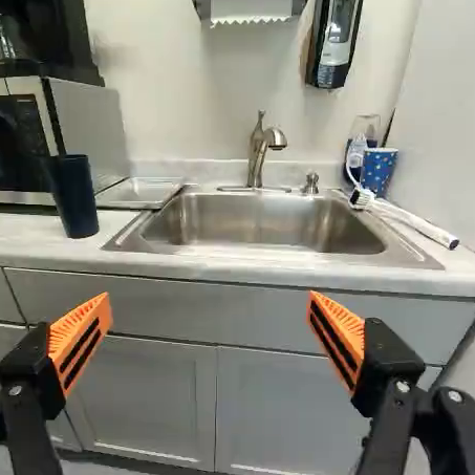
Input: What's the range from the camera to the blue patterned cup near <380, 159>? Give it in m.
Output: 0.668 meters.
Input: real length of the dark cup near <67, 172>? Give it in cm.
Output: 15.6 centimeters.
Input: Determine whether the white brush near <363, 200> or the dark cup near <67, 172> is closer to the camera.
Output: The dark cup.
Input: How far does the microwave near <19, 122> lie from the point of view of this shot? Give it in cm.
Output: 54.3 centimeters.
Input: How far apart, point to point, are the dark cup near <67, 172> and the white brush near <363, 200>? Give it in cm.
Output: 66.1 centimeters.
